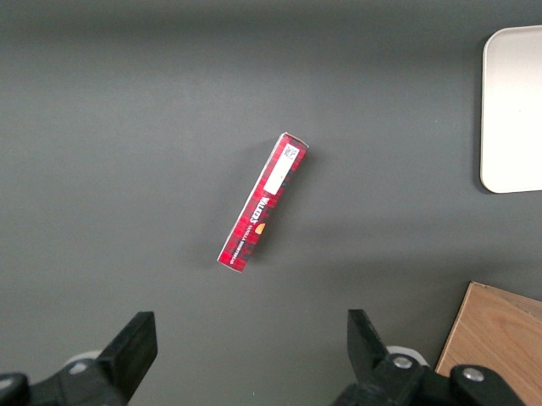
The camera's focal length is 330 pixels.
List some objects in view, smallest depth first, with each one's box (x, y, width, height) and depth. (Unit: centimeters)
- red plaid box: [218, 133, 90, 139], 46.3 cm
- white tray: [480, 25, 62, 168], 55.5 cm

